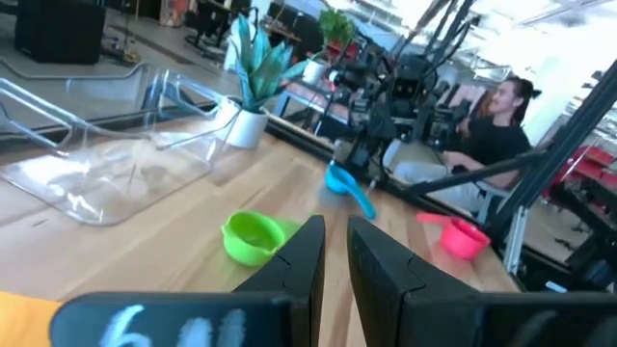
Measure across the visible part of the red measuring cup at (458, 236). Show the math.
Real size ≈ 11.6 cm
Edge pixels: (427, 213), (479, 252)
Size in the image = √((479 - 427)² + (252 - 213)²) = 65 px
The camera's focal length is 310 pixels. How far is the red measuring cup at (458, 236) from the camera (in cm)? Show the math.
Depth = focal length × real size / size in the image = 310 × 11.6 / 65 = 55.3 cm
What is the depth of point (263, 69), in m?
0.55
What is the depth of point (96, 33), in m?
3.00
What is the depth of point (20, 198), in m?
0.29
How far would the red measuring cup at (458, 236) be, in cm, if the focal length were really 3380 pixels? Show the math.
Depth = focal length × real size / size in the image = 3380 × 11.6 / 65 = 603.2 cm
